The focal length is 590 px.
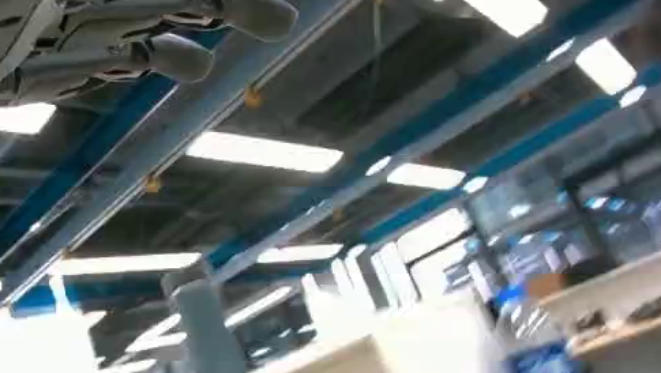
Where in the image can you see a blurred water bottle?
(537, 368)

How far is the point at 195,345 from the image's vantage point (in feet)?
2.679

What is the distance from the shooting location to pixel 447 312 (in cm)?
62.9

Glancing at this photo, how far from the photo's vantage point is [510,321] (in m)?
0.626

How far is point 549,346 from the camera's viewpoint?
59.6 cm
